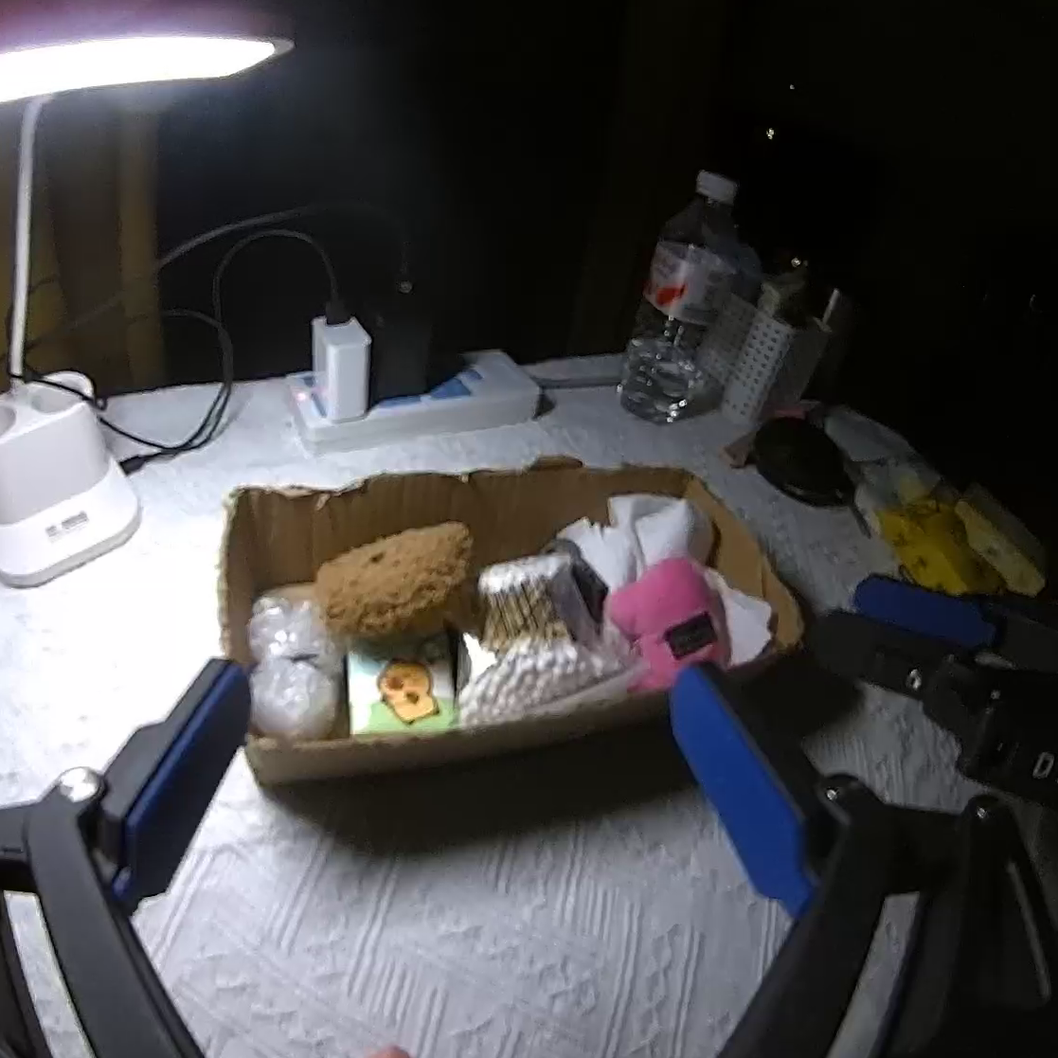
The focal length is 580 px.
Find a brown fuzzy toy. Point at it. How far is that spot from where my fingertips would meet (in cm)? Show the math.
Where the fingertips would meet: pixel (456, 663), depth ≈ 13.1 cm
Brown fuzzy toy: pixel (404, 582), depth ≈ 22.8 cm
Ahead = object depth - fingertip depth = 22.8 - 13.1 = 9.7 cm
Right of the fingertips ≈ -2.1 cm
Down from the fingertips ≈ -0.7 cm
Straight-line distance = √(ahead² + right² + down²) = √(9.7² + (-2.1)² + (-0.7)²) = 9.9 cm
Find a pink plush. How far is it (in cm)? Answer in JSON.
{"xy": [668, 612], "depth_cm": 26.7}
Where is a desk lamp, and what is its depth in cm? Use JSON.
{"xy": [58, 501], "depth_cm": 29.9}
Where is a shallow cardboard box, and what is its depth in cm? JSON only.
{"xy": [278, 535], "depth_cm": 27.9}
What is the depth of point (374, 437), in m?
0.404
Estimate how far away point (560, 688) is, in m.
0.229
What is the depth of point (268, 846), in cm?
20.5
